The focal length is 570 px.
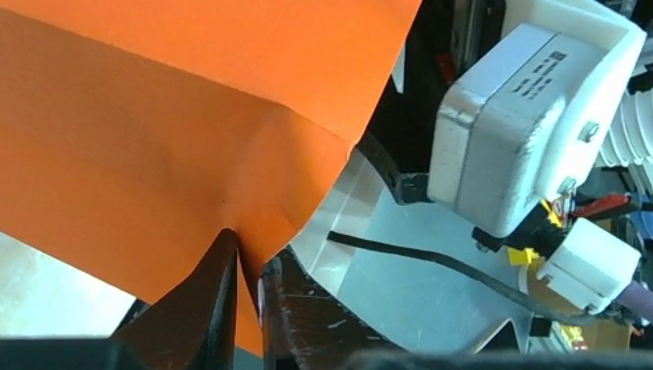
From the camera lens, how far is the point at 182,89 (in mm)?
111

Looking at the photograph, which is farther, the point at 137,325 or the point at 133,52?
the point at 133,52

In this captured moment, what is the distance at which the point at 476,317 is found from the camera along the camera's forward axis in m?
0.708

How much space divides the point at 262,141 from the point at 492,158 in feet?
0.197

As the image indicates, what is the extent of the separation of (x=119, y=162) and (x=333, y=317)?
6.8 cm

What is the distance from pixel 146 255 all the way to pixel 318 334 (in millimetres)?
91

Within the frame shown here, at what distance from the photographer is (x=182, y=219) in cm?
13.9

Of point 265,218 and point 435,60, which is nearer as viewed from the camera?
point 265,218

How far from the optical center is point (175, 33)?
4.42 inches

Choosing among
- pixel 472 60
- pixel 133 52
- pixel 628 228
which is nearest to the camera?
pixel 133 52

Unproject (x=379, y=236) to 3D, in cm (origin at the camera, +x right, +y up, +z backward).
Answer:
(5.0, -5.1, -57.9)

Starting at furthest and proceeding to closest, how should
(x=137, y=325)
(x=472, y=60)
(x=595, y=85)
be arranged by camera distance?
(x=472, y=60) → (x=595, y=85) → (x=137, y=325)

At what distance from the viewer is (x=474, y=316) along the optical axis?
0.709 meters

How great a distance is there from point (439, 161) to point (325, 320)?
2.92 inches

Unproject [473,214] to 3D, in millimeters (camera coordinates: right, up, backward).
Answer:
(38, -8, -159)

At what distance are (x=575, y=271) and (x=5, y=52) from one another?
16.0 centimetres

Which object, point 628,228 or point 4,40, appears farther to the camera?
point 628,228

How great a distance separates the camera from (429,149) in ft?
0.755

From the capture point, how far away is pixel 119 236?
0.155 m

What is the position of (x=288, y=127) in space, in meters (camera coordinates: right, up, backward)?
(-0.008, 0.011, -0.110)

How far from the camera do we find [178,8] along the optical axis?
0.116 metres

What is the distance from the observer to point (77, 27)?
0.366 ft

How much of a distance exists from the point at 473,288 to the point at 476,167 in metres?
0.598
